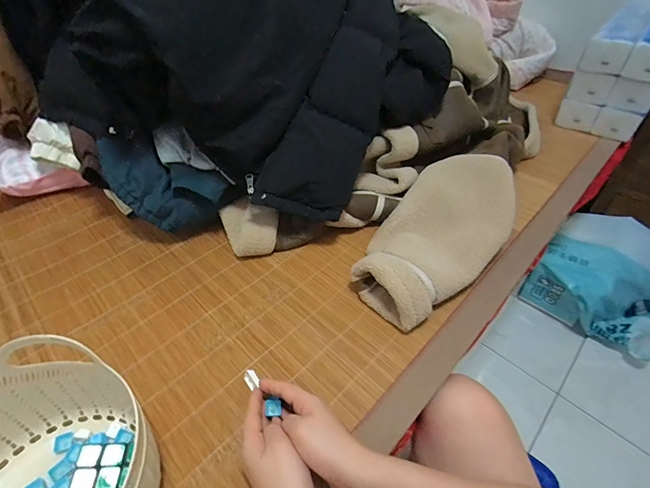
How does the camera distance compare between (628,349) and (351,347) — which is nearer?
(351,347)

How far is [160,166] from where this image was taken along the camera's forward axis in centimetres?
62.3

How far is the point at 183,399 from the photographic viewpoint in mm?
471

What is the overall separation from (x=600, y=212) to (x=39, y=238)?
1486mm

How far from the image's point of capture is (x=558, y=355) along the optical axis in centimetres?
101.1

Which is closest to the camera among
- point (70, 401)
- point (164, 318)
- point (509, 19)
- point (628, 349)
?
point (70, 401)

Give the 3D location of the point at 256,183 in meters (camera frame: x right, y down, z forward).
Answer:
(-0.115, -0.103, 0.600)

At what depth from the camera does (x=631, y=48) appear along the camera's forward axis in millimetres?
800

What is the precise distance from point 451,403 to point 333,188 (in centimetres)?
37.1

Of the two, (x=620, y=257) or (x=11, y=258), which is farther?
(x=620, y=257)

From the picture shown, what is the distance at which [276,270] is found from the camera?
625mm

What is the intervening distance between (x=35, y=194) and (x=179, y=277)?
0.448 m

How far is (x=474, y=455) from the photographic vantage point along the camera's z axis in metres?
0.444

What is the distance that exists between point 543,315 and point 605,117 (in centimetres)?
58.0

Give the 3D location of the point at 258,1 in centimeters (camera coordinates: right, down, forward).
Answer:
(-10.3, -37.8, 54.6)

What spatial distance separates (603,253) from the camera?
1.022m

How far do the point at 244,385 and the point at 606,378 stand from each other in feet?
3.324

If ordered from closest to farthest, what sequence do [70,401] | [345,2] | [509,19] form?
1. [70,401]
2. [345,2]
3. [509,19]

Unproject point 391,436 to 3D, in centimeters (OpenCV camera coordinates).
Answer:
(7.9, 22.9, 43.1)

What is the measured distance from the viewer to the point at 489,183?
64.3 centimetres

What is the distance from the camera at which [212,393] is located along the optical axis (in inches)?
18.67

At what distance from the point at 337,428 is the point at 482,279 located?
1.176 ft
